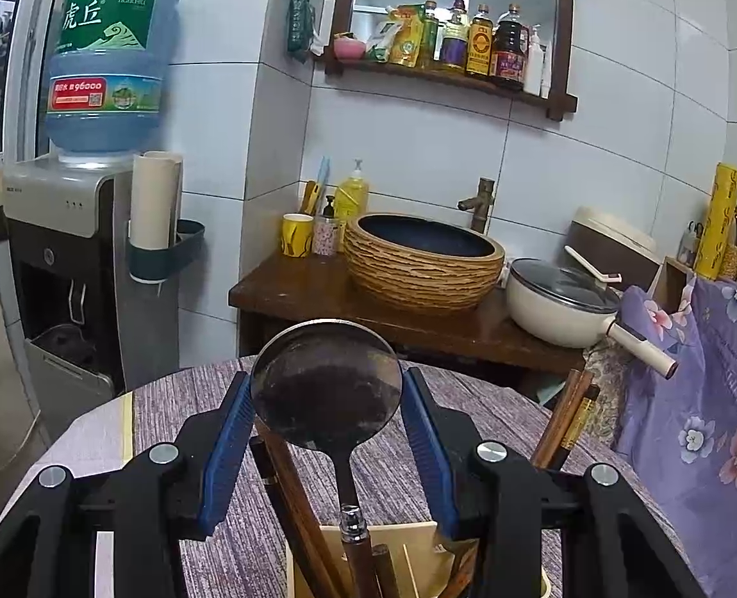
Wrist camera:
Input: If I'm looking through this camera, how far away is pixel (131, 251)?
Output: 0.616m.
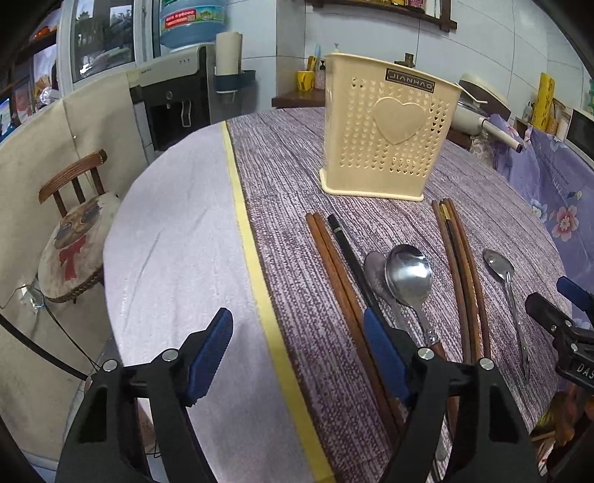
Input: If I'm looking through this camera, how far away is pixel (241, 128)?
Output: 0.421m.
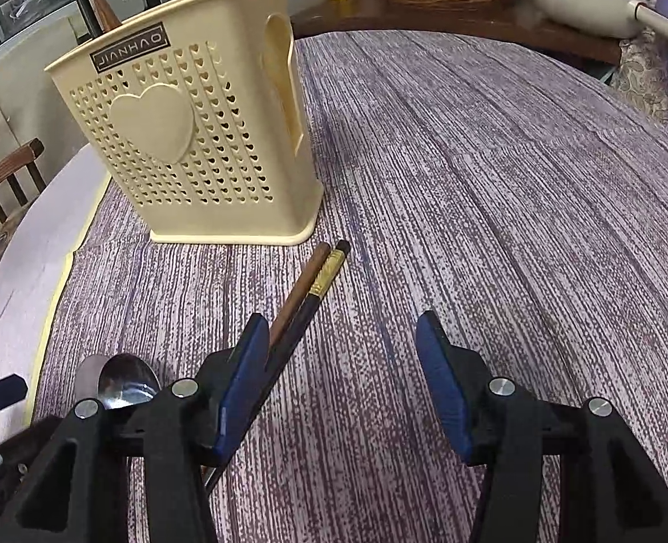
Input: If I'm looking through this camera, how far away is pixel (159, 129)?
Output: 0.158m.
